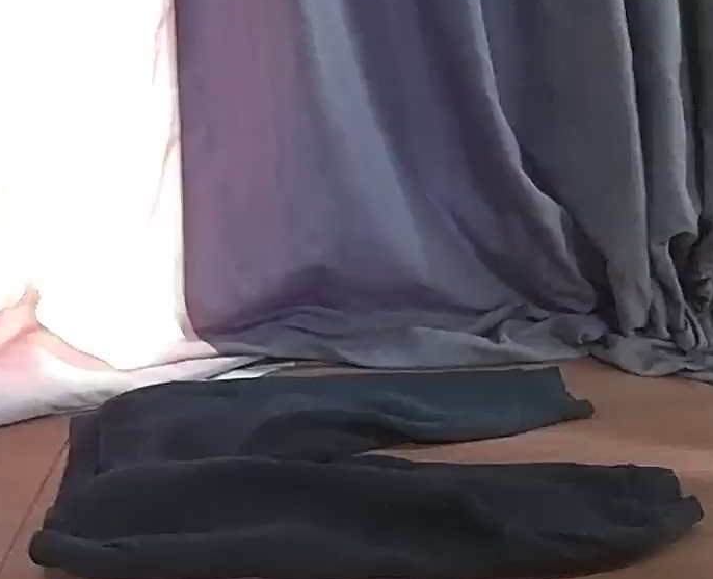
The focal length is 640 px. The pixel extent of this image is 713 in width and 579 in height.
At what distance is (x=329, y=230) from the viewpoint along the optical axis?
2.281 feet

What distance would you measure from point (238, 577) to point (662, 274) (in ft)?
1.95

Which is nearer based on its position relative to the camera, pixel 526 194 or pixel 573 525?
pixel 573 525

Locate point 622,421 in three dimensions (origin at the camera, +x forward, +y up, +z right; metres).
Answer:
(0.648, -0.132, 0.294)

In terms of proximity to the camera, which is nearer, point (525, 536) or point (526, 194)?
point (525, 536)

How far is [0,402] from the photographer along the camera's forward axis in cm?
65.1

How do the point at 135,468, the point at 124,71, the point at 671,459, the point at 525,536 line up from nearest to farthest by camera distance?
1. the point at 525,536
2. the point at 135,468
3. the point at 671,459
4. the point at 124,71

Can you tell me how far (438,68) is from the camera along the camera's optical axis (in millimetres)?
695

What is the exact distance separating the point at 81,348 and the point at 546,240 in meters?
0.57

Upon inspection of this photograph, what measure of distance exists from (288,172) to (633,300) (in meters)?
0.44

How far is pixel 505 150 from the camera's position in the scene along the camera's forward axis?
68.1 cm

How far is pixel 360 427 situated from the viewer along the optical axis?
0.59 m

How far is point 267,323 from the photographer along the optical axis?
0.78 metres

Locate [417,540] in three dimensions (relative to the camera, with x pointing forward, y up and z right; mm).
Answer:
(433, -178, 46)

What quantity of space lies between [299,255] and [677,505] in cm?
46.1

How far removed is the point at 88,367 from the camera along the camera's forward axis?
2.337 ft

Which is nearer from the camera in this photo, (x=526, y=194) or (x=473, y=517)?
(x=473, y=517)

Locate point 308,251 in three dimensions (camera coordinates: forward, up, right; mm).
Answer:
(703, 43, -52)

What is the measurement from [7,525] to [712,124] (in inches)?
32.87

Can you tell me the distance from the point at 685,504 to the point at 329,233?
1.471 ft

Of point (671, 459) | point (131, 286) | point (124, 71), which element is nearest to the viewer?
point (671, 459)

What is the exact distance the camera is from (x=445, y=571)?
41.7 centimetres

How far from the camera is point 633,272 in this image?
0.72 metres
